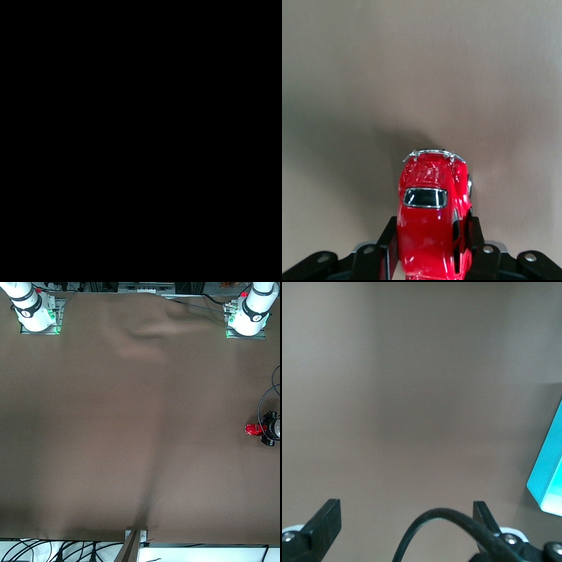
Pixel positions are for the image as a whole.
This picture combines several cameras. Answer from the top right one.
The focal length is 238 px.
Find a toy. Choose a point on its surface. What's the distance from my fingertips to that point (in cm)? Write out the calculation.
Where the fingertips would meet: at (434, 229), depth: about 16.4 cm
Toy: at (432, 197), depth: about 12.7 cm
Forward = object depth - fingertip depth = 12.7 - 16.4 = -3.7 cm
Right of the fingertips: about 0.2 cm
Down from the fingertips: about -3.1 cm
Straight-line distance = sqrt(forward^2 + right^2 + down^2) = sqrt((-3.7)^2 + 0.2^2 + (-3.1)^2) = 4.8 cm
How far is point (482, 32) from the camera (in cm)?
13.3
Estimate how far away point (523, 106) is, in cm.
13.8
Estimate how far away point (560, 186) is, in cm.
14.2
